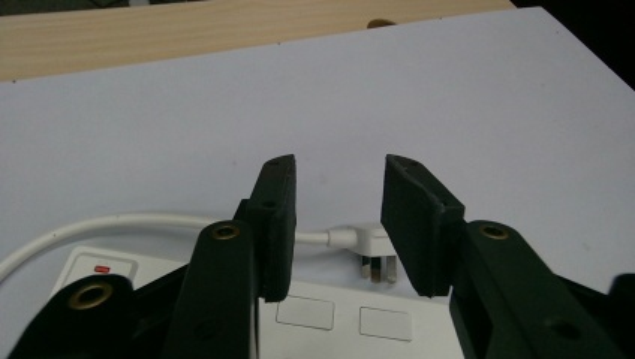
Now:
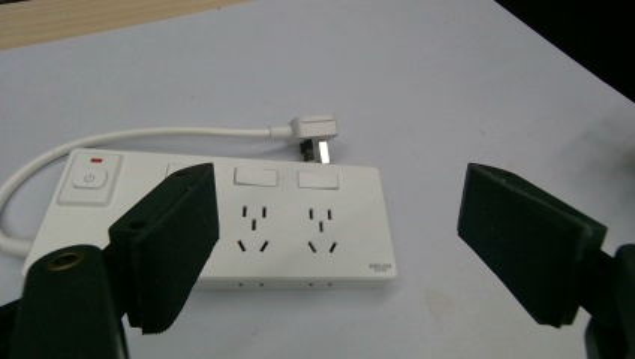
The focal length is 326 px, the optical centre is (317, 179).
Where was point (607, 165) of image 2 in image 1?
out of view
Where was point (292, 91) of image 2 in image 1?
[355, 167]
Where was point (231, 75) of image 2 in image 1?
[284, 137]
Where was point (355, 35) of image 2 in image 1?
[434, 94]
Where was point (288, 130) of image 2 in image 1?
[351, 240]
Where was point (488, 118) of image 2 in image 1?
[591, 227]
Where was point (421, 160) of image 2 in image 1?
hidden
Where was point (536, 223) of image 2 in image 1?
on the gripper
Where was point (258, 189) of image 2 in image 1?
[307, 332]
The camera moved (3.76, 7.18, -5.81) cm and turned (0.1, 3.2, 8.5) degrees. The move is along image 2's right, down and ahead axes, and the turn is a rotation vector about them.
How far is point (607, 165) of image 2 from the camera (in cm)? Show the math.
Match in image 1: out of view, so can't triangulate
Estimated depth ≈ 34.2 cm
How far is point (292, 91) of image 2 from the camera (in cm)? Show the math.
Match in image 1: (355, 167)
Lens distortion: small
Without the rotation = (355, 167) rotated by (-0.1, -3.2, -8.5) degrees = (335, 164)
Parallax in y = 164 - 91 = 73 px
Pixels from centre = 164 - 179 = -15 px
Depth = (focal length × move down - pixels from centre × move ahead) / parallax = (326 × 7.18 - (-15) × (-5.81)) / 73 = (2340.68 - 87.15) / 73 = 2253.53 / 73 = 30.9 cm
